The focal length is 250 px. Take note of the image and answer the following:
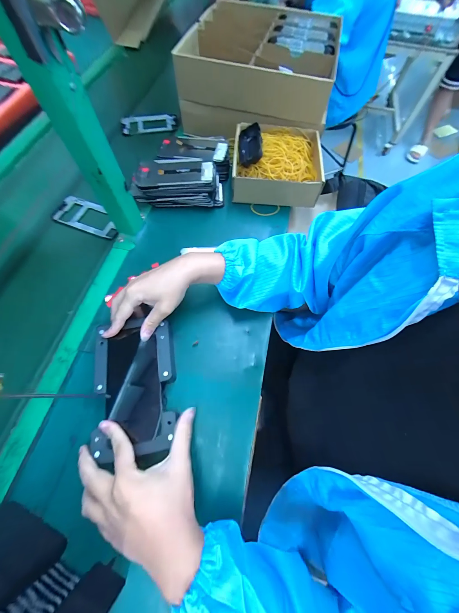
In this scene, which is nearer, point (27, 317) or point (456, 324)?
point (456, 324)

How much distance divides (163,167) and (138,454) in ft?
1.72

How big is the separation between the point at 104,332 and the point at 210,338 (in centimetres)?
16.6

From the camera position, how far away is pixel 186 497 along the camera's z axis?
28.5 cm

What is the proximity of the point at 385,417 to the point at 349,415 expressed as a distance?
2.01 inches

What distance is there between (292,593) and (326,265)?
1.169 feet

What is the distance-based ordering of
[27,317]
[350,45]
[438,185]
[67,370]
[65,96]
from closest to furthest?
[438,185], [65,96], [67,370], [27,317], [350,45]

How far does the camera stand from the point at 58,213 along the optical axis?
1.793ft

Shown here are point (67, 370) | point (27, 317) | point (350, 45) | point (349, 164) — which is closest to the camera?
point (67, 370)

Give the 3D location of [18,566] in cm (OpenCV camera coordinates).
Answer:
(-21.2, 25.8, 28.2)

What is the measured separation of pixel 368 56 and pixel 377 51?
4.9cm

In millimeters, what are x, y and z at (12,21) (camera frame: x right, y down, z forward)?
(-203, -267, 211)

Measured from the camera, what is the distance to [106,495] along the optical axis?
300 millimetres

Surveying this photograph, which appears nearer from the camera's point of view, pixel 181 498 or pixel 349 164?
pixel 181 498

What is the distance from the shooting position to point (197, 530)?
270 millimetres

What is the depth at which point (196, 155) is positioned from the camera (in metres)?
0.53

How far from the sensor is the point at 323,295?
15.57 inches

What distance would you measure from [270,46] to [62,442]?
35.01 inches

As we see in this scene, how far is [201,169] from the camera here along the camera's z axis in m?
0.50

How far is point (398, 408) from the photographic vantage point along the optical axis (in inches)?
8.16

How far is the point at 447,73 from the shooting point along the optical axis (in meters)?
1.45

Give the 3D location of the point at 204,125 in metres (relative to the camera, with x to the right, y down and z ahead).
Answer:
(-0.069, -0.507, 0.640)

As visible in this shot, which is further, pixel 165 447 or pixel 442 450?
pixel 165 447
